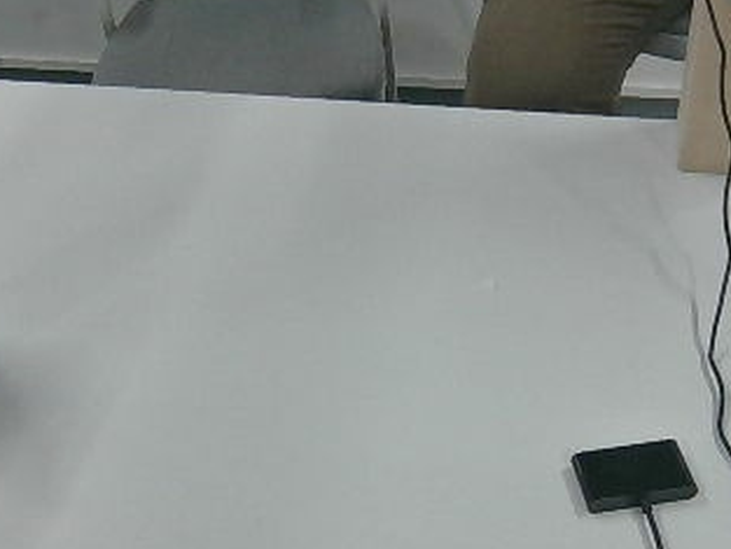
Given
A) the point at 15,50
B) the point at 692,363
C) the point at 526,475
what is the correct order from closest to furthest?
the point at 526,475 < the point at 692,363 < the point at 15,50

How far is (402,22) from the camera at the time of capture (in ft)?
7.913

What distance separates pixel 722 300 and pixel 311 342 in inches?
12.83

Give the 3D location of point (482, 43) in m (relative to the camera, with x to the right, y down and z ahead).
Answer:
(0.124, -0.243, 1.156)

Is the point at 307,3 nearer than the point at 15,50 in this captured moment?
Yes

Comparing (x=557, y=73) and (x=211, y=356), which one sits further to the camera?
(x=557, y=73)

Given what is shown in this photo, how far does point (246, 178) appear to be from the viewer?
1016mm

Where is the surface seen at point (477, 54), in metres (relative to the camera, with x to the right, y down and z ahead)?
(0.119, -0.230, 1.153)

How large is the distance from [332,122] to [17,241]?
0.318 m

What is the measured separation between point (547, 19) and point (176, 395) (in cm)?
58.2

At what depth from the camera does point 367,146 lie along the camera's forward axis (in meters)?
1.051

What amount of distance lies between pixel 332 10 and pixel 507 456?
142.3cm

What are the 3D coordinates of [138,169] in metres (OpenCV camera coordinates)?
(-0.209, -0.097, 1.040)

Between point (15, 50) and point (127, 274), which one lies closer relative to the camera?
point (127, 274)

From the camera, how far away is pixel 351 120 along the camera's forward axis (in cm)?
108.8

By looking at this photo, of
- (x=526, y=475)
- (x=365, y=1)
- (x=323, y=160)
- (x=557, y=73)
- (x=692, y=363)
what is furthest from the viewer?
(x=365, y=1)

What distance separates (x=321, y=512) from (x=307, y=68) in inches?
49.03

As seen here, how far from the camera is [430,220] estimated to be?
37.37 inches

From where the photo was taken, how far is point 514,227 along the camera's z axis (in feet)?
3.061

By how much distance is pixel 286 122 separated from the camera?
1091mm

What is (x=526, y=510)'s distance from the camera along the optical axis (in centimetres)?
68.9

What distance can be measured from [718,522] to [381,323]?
299 millimetres

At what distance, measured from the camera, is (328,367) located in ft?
2.657
